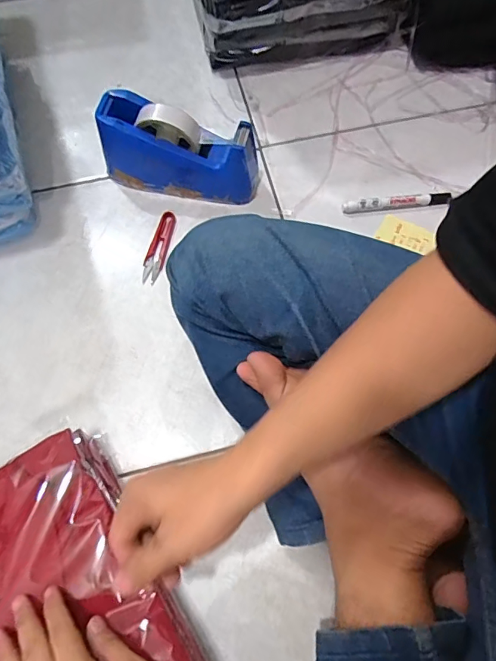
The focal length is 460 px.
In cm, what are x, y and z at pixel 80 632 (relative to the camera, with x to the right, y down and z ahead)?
(-13.6, 24.6, 37.3)

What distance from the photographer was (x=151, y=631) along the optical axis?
39.9cm

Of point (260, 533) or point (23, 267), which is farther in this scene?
point (23, 267)

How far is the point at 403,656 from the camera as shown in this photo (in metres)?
0.348

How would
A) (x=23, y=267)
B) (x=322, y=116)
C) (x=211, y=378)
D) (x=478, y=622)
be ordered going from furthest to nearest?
(x=322, y=116), (x=23, y=267), (x=211, y=378), (x=478, y=622)

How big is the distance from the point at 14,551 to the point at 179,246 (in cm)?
32.3

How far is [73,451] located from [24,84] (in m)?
0.560

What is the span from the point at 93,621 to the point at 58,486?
0.120m

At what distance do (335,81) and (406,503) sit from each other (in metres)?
0.606

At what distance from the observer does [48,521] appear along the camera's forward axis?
42.6 centimetres

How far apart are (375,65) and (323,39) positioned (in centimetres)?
9.2

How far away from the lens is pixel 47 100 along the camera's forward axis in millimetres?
679

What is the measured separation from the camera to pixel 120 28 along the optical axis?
734 millimetres

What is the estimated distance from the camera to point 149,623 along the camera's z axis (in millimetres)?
400

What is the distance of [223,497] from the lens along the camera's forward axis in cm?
31.1

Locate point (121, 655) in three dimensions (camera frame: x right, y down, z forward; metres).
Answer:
(-0.100, 0.258, 0.363)

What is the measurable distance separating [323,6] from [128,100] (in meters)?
0.301

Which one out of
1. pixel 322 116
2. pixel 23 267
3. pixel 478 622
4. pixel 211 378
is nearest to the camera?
pixel 478 622

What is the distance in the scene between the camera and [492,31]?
2.207 feet

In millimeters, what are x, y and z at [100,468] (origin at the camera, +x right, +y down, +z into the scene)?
(-148, 139, 462)

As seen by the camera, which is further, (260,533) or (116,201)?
(116,201)

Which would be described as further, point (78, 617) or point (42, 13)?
point (42, 13)

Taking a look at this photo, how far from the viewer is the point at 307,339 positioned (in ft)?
1.327
